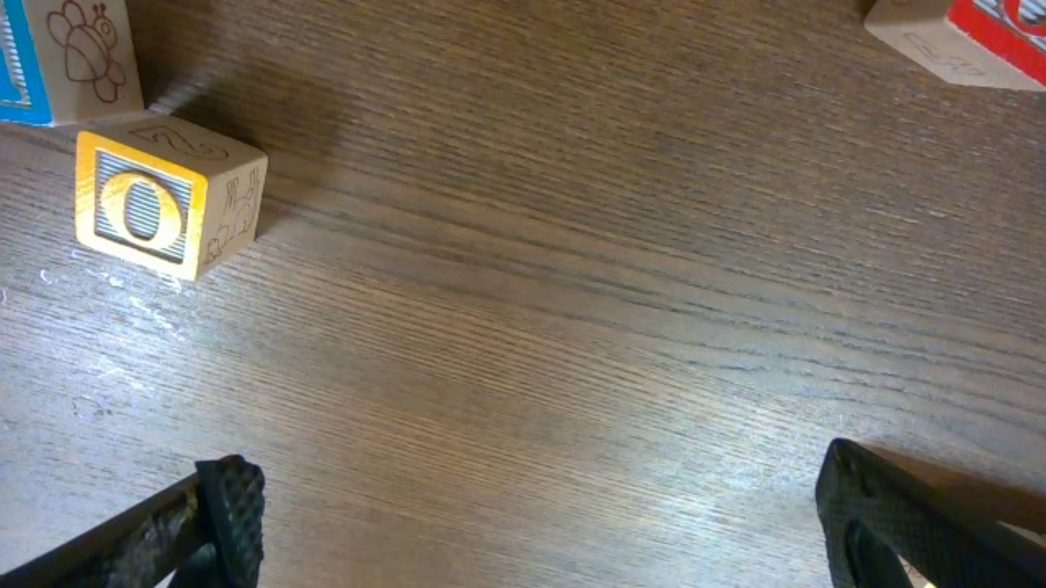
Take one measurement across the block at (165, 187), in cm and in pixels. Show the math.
Physical span ≈ 3.9 cm
Opposite edges: (141, 263), (186, 123)
Apparent span = sqrt((186 - 141)^2 + (263 - 123)^2) = 147 px
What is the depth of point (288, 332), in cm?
17.6
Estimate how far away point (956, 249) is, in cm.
15.2
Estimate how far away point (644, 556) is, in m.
0.213
